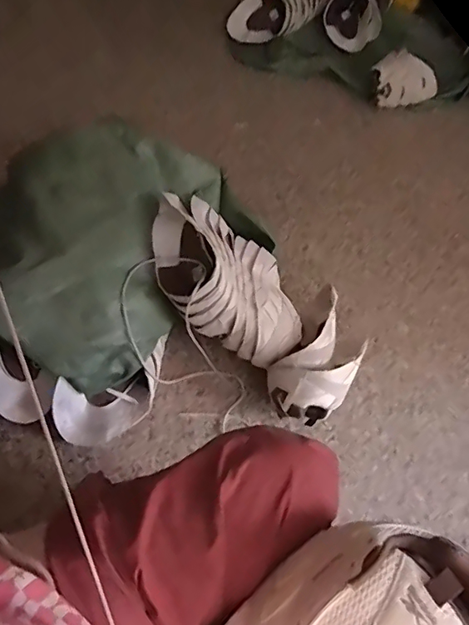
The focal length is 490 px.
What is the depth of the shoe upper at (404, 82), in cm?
140.8
